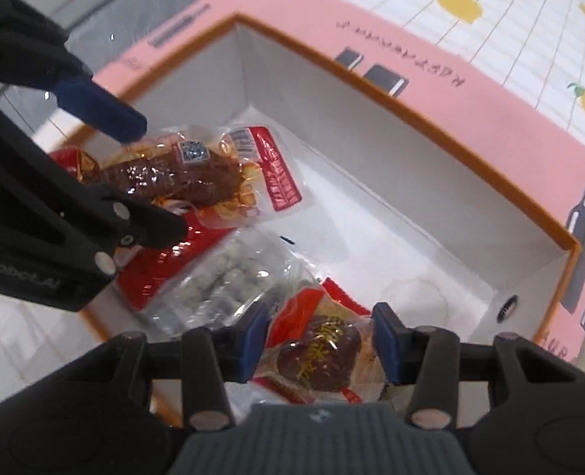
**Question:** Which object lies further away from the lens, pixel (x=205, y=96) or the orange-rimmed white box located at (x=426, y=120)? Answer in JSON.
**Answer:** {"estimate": "pixel (x=205, y=96)"}

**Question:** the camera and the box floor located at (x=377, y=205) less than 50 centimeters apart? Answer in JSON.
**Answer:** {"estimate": true}

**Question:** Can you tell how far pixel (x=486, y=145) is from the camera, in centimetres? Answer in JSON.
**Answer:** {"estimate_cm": 33.4}

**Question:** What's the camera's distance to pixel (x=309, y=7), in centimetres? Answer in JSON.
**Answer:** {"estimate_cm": 41.3}

